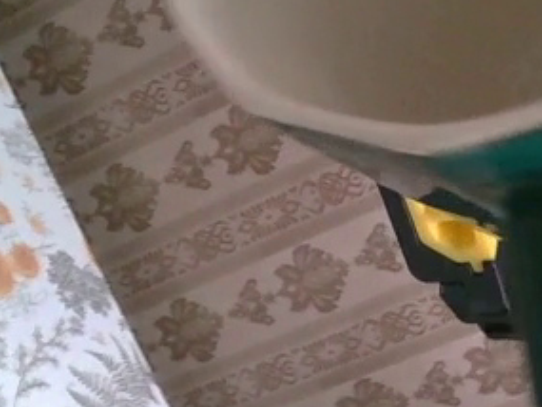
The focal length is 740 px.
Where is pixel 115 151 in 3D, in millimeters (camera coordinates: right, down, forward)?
(-145, -47, 734)

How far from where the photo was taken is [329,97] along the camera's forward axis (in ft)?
0.30

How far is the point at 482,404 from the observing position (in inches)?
26.06

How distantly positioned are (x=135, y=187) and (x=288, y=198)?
150 mm

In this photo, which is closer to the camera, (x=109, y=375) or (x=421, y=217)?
(x=421, y=217)

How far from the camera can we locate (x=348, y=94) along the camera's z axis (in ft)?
0.30

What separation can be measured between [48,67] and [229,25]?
68.9 cm

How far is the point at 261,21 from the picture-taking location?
0.316ft

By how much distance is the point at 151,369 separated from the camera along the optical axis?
0.68 meters

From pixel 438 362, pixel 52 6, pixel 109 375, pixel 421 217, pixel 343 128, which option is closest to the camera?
pixel 343 128

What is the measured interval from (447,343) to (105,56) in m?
0.41

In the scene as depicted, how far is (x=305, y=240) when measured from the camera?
27.20 inches

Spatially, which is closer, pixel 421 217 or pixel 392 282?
pixel 421 217

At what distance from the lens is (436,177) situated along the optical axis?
0.08 m

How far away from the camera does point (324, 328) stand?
2.281ft

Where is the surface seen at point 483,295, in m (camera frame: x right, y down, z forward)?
(0.058, 0.025, 0.195)

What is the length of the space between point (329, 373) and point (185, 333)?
149 mm

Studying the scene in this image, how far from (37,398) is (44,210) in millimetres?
176

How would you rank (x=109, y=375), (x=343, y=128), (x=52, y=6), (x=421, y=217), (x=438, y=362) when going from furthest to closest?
(x=52, y=6)
(x=438, y=362)
(x=109, y=375)
(x=421, y=217)
(x=343, y=128)

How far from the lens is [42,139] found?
29.71 inches

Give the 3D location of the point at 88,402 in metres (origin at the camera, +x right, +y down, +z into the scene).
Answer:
(-0.141, 0.155, 0.579)

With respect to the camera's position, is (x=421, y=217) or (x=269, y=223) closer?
(x=421, y=217)
